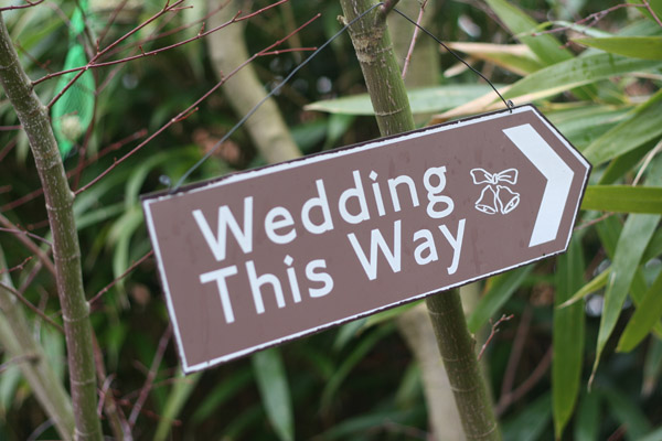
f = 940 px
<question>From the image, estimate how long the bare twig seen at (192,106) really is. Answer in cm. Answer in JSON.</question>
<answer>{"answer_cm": 18.8}</answer>
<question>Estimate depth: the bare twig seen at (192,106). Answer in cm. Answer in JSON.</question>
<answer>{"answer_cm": 58.0}</answer>
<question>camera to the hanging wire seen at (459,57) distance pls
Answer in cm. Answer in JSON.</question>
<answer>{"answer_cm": 54.2}</answer>
